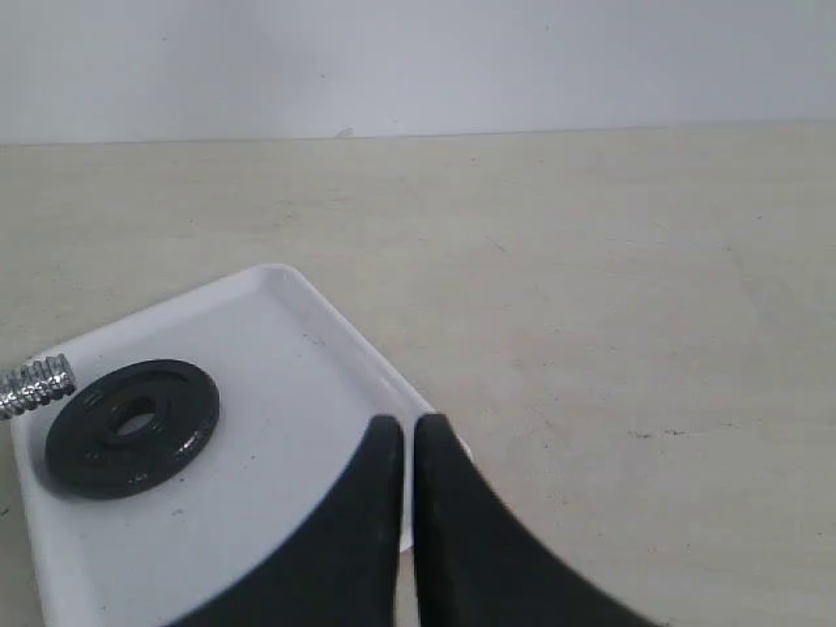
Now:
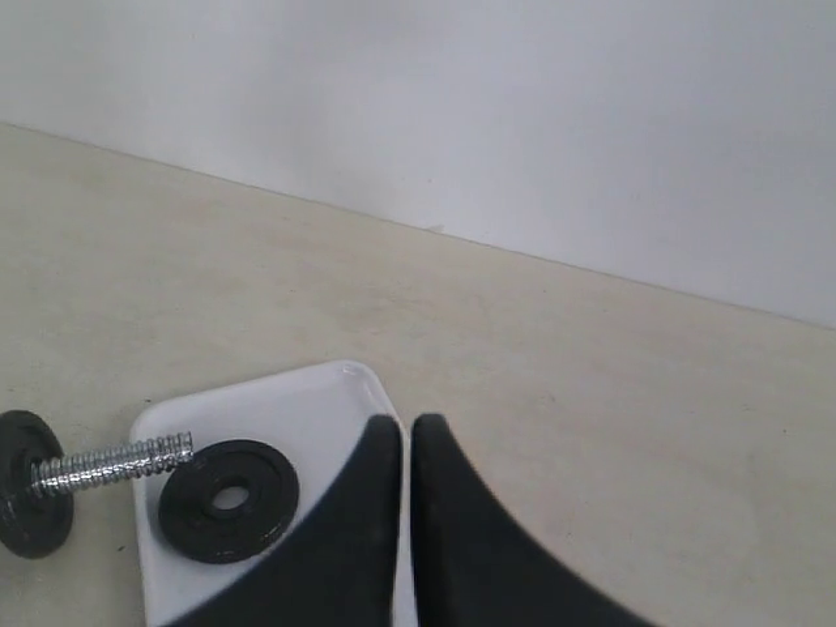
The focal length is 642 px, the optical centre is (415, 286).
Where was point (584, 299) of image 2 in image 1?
[517, 157]
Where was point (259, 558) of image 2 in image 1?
[179, 477]
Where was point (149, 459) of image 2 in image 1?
[13, 392]
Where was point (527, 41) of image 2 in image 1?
out of view
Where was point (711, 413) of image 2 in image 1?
[676, 221]
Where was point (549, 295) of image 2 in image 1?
[479, 163]
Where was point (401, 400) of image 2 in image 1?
[331, 289]
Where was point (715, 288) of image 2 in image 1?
[652, 111]
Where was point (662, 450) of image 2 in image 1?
[631, 265]
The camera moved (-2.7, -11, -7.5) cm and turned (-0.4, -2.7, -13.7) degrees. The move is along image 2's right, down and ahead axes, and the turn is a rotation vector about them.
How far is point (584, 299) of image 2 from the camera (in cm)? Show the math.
Same point in image 1: (517, 157)
Lens distortion: small
Without the rotation = (517, 157) rotated by (0.4, 2.7, 13.7) degrees = (577, 183)
Parallax in y = 183 − 299 = -116 px
Pixels from centre = 183 − 286 = -103 px
Depth = (focal length × move down − pixels from centre × move ahead) ÷ parallax = (642 × (-11) − (-103) × (-7.5)) ÷ (-116) = (-7062 − 772.5) ÷ (-116) = -7834.5 ÷ (-116) = 67.5 cm
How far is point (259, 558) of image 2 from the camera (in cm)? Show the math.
Same point in image 1: (179, 477)
Lens distortion: small
Without the rotation = (179, 477) rotated by (0.4, 2.7, 13.7) degrees = (176, 412)
Parallax in y = 412 − 558 = -146 px
Pixels from centre = 412 − 286 = 126 px
Depth = (focal length × move down − pixels from centre × move ahead) ÷ parallax = (642 × (-11) − 126 × (-7.5)) ÷ (-146) = (-7062 − (-945)) ÷ (-146) = -6117 ÷ (-146) = 41.9 cm
